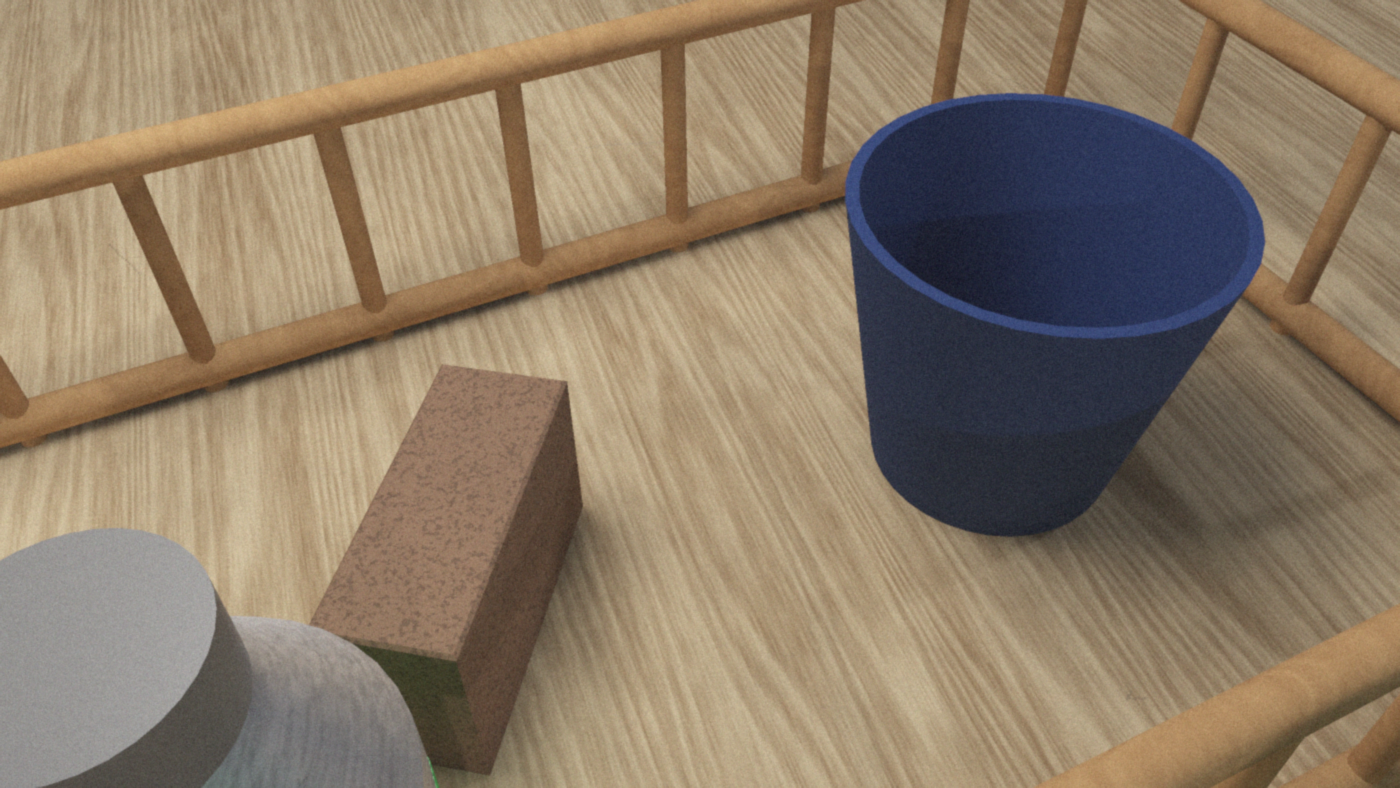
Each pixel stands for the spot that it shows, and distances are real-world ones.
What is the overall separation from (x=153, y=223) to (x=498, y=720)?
0.145 meters

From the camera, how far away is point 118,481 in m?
0.292

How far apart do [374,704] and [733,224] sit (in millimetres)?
235

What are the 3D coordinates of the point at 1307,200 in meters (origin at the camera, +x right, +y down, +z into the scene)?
(0.196, -0.062, 0.371)

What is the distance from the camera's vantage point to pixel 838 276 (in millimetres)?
346

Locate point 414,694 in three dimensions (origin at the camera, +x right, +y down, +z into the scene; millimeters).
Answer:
(-54, 56, 216)

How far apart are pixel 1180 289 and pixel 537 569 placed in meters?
0.158

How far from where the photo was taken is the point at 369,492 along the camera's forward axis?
0.946 ft

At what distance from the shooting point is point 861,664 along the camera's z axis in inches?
9.95

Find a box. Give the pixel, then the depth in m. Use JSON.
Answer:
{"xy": [463, 555], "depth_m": 0.219}

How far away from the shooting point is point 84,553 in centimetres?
12.2

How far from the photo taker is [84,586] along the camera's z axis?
0.390 feet

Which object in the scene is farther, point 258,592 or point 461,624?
point 258,592

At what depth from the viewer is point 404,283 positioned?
0.346 m

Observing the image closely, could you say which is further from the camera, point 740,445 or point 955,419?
point 740,445

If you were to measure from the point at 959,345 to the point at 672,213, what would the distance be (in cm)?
14.0

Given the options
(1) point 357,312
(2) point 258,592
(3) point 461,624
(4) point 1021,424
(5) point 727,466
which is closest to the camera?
(3) point 461,624

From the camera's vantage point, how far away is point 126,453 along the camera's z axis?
0.298 metres
